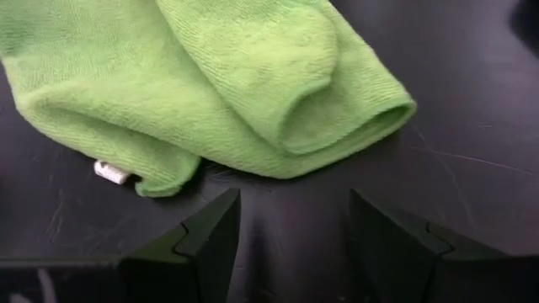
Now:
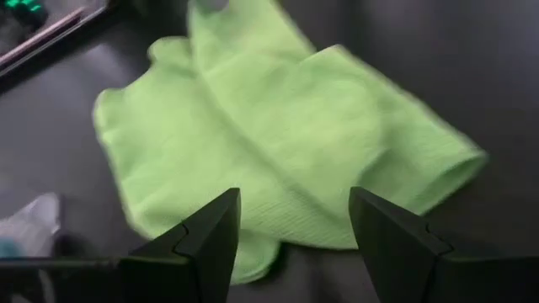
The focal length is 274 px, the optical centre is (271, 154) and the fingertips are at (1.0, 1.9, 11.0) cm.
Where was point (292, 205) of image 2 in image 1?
[221, 123]
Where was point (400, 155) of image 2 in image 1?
[339, 88]
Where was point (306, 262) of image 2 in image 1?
[226, 184]
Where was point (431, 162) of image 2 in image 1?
[366, 102]
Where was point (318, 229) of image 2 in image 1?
[244, 151]
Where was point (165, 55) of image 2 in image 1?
out of view
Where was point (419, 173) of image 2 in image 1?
[352, 114]
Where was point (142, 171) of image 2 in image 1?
[36, 53]
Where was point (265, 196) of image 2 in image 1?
[193, 109]
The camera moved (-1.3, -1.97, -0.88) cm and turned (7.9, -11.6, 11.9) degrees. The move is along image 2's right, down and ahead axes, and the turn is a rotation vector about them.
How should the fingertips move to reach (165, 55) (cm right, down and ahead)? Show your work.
Same point in image 1: out of view, so can't triangulate
Depth ≈ 27.7 cm
Right of the camera ≈ -10.8 cm
Down from the camera ≈ -10.2 cm
Offset = (right, down, depth) - fingertips = (-10.8, -10.2, 27.7) - (1.0, 1.9, 11.0) = (-11.8, -12.1, 16.7) cm
Between the fingers? no
